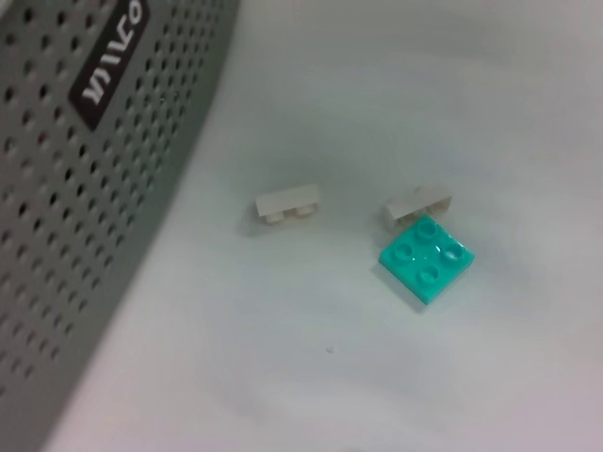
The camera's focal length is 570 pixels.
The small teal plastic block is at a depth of 26.9 centimeters.
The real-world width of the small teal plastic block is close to 3.1 centimeters.
